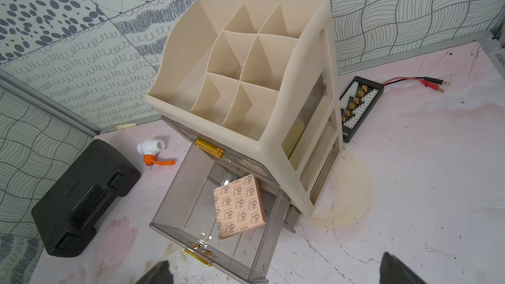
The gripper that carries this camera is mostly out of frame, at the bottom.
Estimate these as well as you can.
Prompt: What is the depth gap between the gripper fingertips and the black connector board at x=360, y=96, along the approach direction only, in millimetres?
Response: 405 millimetres or so.

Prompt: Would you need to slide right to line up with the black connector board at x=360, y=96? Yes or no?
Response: Yes.

